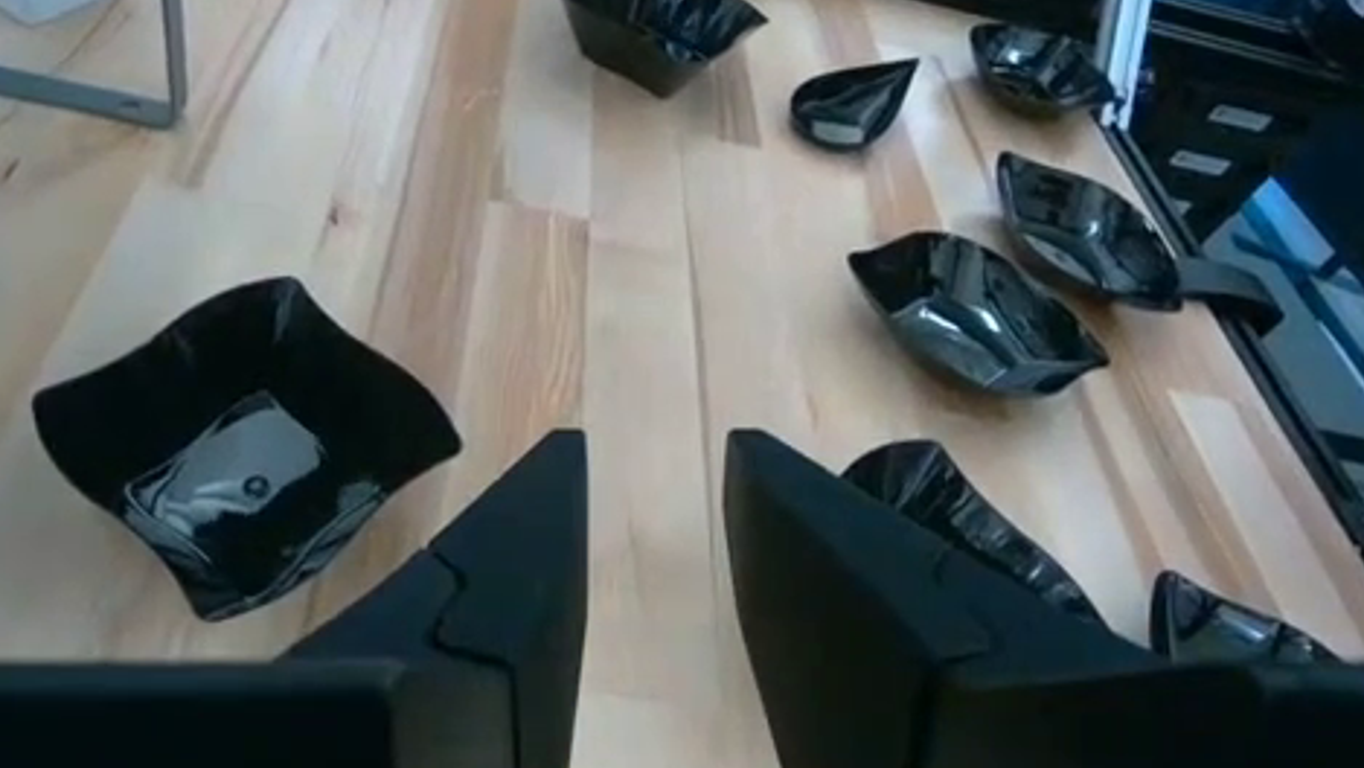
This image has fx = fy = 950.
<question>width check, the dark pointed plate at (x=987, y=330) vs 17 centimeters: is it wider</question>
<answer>no</answer>
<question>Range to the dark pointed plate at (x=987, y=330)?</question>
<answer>The dark pointed plate at (x=987, y=330) appears at a camera distance of 37.3 centimeters.</answer>
